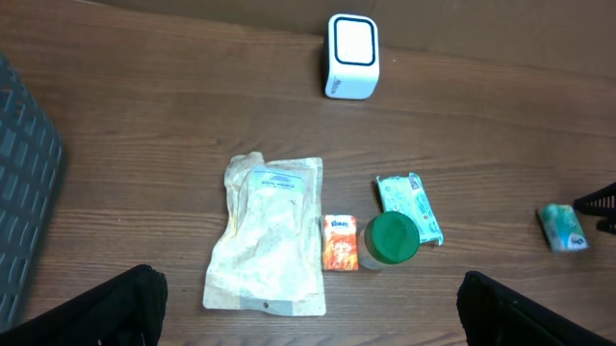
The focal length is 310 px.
Q1. Along the direction of approach, how far does the pale pouch at [264, 277] lie ahead of the tips? No need to be exact.
A1. about 23 cm

Q2. To center the gripper on the packet at [339, 224], go left or right?
A2. right

Q3. How far forward of the tool tip is the packet at [339, 224], along the tool axis? No need to be exact.
A3. about 29 cm

